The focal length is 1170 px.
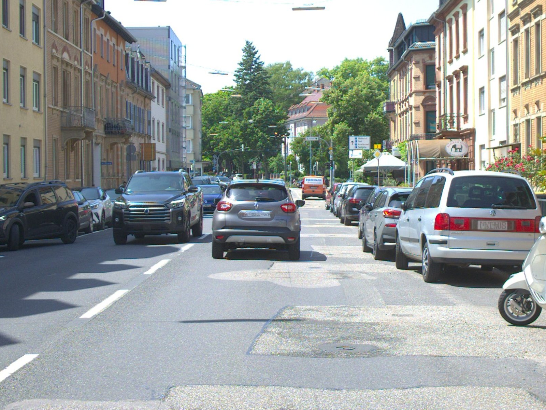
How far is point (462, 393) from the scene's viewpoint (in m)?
8.69

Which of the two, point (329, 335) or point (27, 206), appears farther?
point (27, 206)

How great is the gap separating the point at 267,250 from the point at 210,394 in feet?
47.0

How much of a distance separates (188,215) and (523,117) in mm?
21969

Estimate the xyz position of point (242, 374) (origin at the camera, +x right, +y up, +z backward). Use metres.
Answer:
(-0.25, -1.37, -9.50)

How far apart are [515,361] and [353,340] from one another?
75.2 inches

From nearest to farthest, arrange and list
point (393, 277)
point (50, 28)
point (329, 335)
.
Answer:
1. point (329, 335)
2. point (393, 277)
3. point (50, 28)

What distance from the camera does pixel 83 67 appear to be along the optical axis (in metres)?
56.7

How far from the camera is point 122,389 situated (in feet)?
29.1

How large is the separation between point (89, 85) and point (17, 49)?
50.8 feet

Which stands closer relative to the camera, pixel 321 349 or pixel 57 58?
pixel 321 349

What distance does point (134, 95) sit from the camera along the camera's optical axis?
75349 millimetres

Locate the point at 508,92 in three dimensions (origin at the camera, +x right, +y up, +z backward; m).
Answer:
(10.27, 4.88, -51.08)

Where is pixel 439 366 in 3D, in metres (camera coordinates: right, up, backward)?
(1.41, -1.36, -9.94)

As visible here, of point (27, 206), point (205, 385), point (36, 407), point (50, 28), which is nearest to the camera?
point (36, 407)

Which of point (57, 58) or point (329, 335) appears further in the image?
point (57, 58)

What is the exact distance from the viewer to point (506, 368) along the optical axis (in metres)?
9.89

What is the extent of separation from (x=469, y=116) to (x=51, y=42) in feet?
80.1

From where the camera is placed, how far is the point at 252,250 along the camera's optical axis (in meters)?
22.9

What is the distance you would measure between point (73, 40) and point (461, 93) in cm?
2309

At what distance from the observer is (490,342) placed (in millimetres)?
11435

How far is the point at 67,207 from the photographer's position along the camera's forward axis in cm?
3062

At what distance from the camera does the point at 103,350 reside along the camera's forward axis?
10789 mm
